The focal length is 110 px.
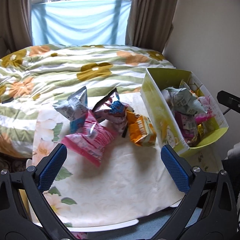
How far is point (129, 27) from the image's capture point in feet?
3.294

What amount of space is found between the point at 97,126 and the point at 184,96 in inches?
9.59

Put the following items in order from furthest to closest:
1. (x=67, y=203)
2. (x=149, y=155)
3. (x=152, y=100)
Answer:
1. (x=152, y=100)
2. (x=149, y=155)
3. (x=67, y=203)

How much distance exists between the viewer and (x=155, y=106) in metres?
0.348

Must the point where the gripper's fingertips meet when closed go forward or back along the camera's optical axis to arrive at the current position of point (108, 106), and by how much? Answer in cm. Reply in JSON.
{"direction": "forward", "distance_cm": 17.6}

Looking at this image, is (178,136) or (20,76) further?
(20,76)

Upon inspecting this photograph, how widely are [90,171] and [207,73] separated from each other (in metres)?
1.139

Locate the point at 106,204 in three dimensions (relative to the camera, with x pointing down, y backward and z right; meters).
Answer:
(0.222, -0.236, -0.031)

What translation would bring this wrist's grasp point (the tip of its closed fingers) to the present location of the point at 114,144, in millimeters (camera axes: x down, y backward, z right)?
(45, -201, -11)

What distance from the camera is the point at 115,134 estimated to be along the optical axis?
1.120 ft

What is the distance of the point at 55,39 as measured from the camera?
1.021 metres

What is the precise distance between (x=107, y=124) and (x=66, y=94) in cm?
44.3

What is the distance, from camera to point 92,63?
81.4 cm

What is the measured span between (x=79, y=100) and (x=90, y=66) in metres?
0.627

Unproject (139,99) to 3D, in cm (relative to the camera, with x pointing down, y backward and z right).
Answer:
(-8.3, -44.9, 8.0)

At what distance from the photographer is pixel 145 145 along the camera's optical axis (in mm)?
297

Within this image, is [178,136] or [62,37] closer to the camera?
[178,136]

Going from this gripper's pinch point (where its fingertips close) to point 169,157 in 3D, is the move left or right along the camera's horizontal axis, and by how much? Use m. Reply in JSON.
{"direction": "right", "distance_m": 0.053}

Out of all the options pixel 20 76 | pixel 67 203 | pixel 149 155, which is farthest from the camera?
pixel 20 76

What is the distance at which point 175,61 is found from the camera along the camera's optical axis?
1.130 metres

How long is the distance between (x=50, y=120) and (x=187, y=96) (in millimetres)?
430

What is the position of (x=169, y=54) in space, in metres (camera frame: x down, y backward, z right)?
(-0.832, -1.185, 0.658)

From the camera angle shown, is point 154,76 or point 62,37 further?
point 62,37

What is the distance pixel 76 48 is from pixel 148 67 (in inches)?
28.99

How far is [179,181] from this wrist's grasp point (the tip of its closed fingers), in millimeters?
84

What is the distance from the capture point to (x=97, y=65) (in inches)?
31.90

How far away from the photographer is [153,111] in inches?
14.32
